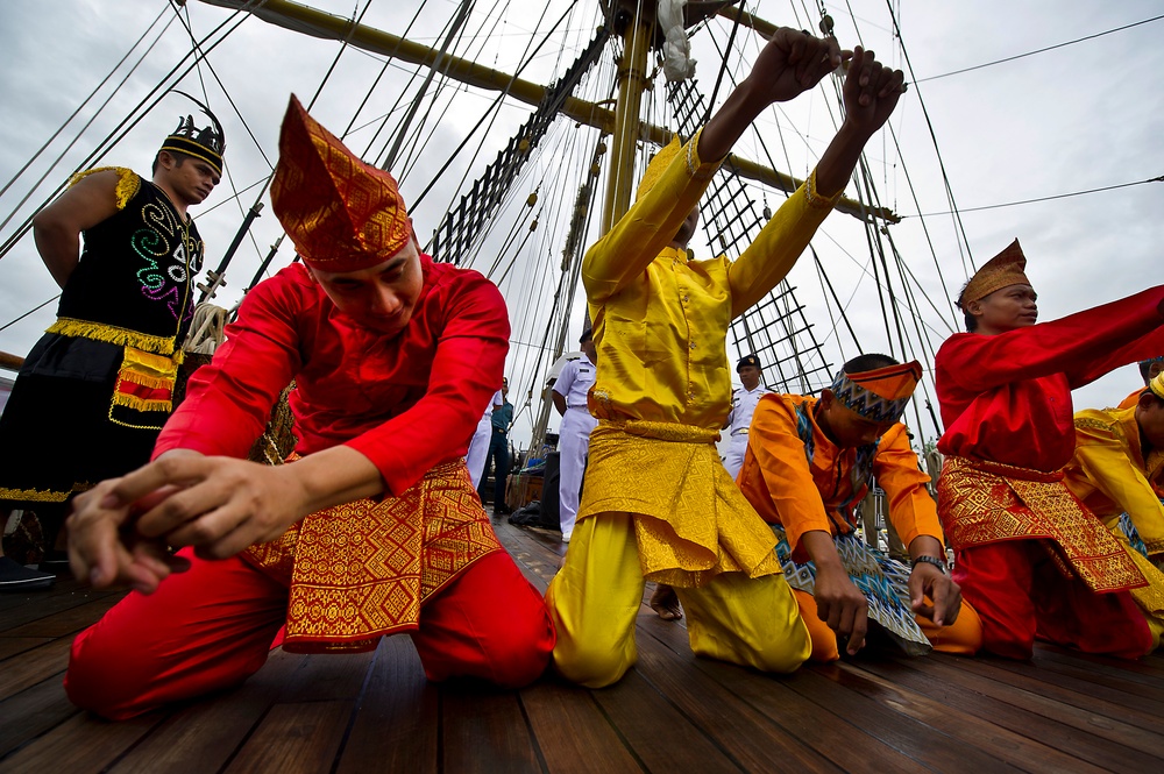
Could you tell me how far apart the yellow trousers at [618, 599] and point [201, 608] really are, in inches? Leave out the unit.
25.8

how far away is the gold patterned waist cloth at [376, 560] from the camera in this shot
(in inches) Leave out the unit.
41.9

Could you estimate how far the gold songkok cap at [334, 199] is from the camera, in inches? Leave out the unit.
37.0

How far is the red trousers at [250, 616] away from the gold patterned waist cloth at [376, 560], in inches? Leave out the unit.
8.4

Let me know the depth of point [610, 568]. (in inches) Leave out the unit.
49.0

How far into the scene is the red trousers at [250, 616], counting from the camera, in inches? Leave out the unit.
42.1

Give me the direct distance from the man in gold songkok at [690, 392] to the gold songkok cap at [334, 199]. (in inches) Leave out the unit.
29.2

